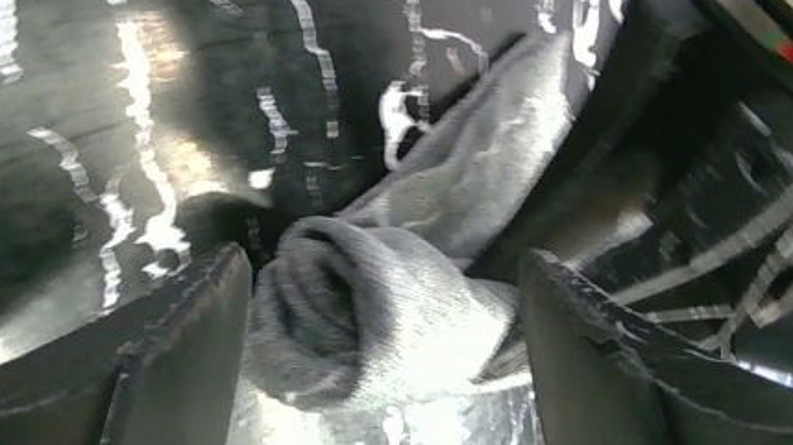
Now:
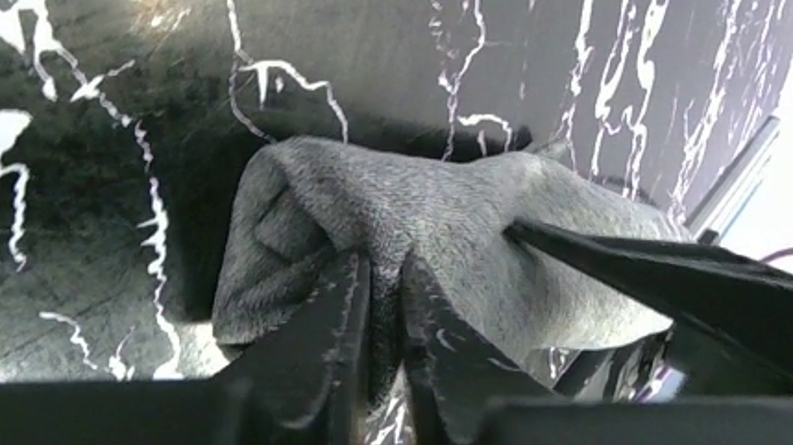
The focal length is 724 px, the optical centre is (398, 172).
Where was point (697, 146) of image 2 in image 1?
hidden
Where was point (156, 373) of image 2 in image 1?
[150, 222]
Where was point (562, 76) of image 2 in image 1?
[528, 10]
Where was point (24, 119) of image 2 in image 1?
out of view
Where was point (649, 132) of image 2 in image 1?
hidden
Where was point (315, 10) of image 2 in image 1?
out of view
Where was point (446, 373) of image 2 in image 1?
on the gripper
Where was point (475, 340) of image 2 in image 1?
on the gripper
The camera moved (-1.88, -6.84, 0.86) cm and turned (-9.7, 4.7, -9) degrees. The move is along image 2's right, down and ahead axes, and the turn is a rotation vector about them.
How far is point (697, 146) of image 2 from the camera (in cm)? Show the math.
In image 1: hidden, so can't triangulate
Depth ≈ 48.1 cm
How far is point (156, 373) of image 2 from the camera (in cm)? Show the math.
In image 1: (150, 222)
Lens distortion: small
Without the rotation = (150, 222) rotated by (9.7, -4.7, 9) degrees = (84, 53)
Shift in y = 53 - 373 = -320 px
Pixels from centre = 53 - 172 = -119 px
Depth = (focal length * move down - pixels from centre * move ahead) / shift = (724 * (-6.84) - (-119) * 0.86) / (-320) = (-4952.16 - (-102.34)) / (-320) = -4849.82 / (-320) = 15.2 cm
